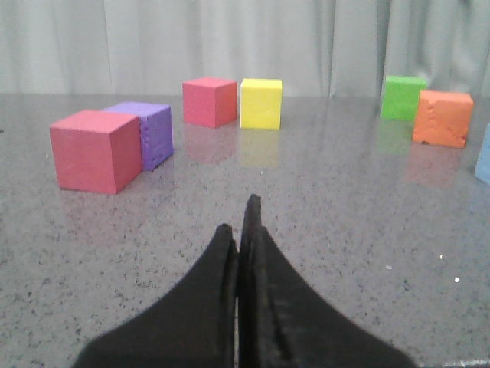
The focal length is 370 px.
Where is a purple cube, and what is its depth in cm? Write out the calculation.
Location: (155, 115)
Opposite edges: (133, 102), (168, 156)
Size in pixels = √((168 − 133)² + (156 − 102)²) = 64 px
Actual size ≈ 7.5 cm
Depth = focal length × actual size ÷ size in pixels = 370 × 7.5 ÷ 64 = 43.4 cm
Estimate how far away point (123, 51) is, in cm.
72.7
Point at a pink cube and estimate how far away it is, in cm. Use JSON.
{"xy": [96, 145], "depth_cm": 34.0}
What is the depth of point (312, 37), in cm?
73.8
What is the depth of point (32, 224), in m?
0.308
